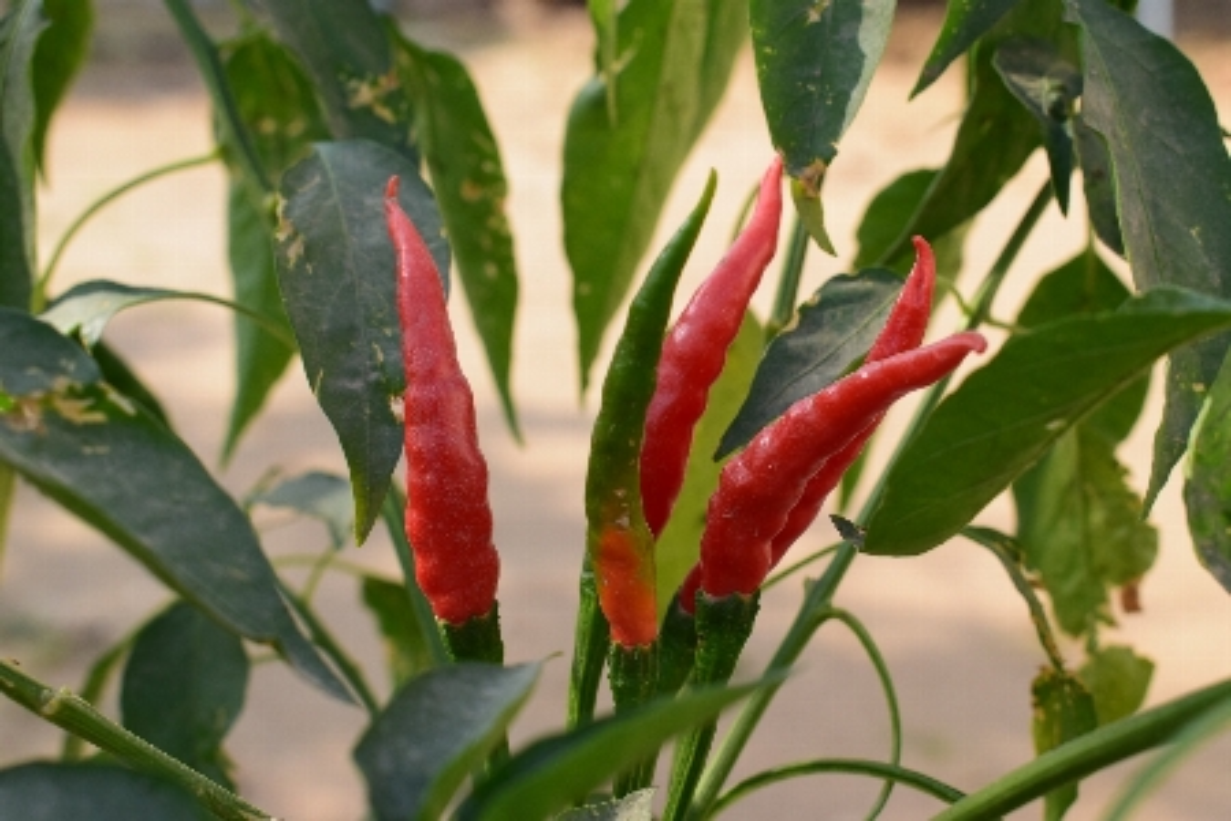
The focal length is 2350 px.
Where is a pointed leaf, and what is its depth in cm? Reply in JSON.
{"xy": [351, 299], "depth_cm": 30.7}
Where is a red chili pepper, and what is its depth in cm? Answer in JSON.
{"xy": [441, 441], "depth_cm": 29.9}
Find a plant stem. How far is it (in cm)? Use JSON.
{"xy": [97, 206], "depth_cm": 41.4}
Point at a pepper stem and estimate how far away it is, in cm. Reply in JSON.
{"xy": [630, 696], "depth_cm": 30.3}
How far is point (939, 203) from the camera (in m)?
0.346
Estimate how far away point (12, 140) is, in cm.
33.8
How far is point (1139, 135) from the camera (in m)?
0.295
